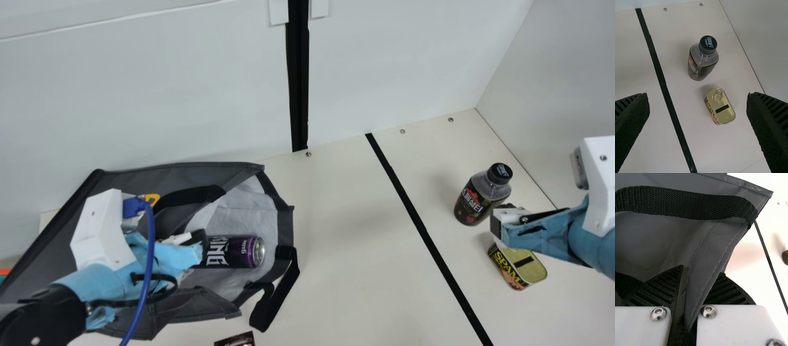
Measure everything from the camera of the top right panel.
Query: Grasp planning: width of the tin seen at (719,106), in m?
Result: 0.064 meters
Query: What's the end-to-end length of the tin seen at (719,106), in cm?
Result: 9.9 centimeters
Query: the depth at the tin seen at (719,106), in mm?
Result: 399 millimeters
